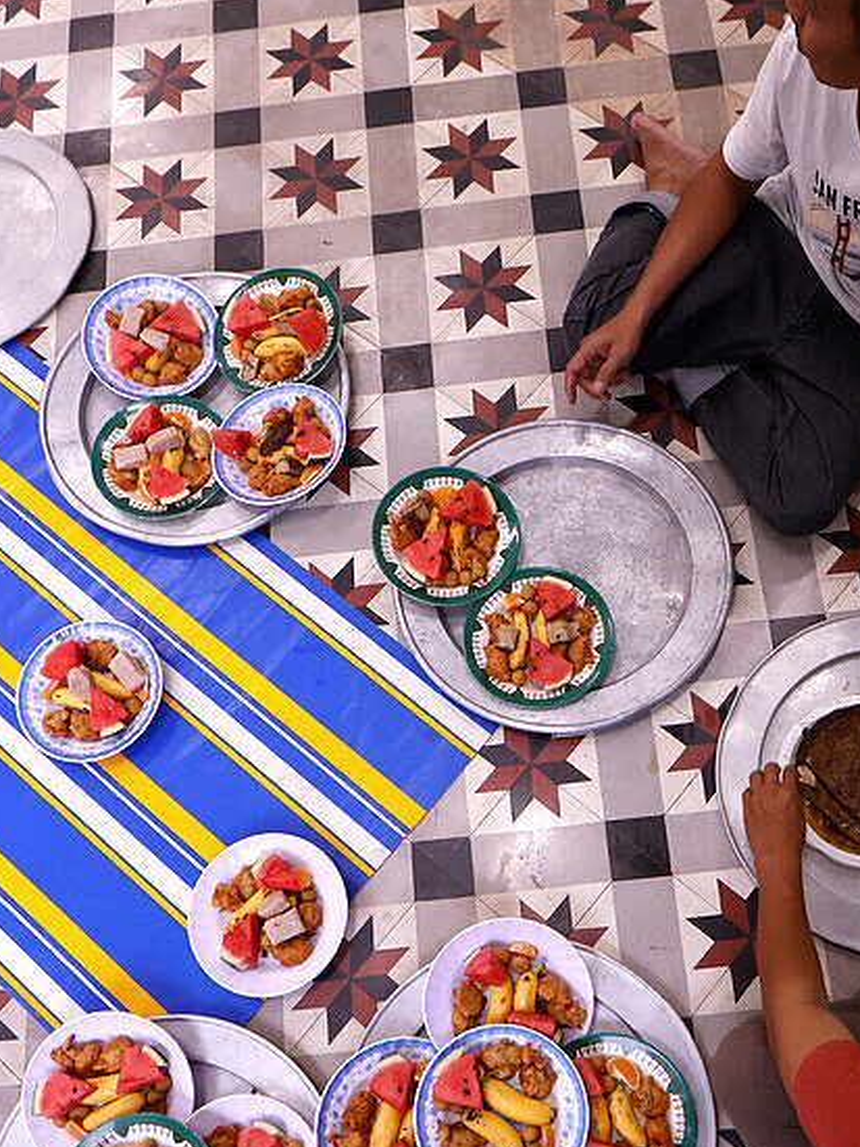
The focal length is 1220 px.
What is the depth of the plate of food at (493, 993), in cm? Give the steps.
Opposite edges: (424, 991), (594, 992)
True size ~ 36.8 cm
Size in pixels = sqrt((594 - 424)**2 + (992 - 991)**2) = 170 px
Depth = focal length * true size / size in pixels = 1220 * 36.8 / 170 = 264.1 cm
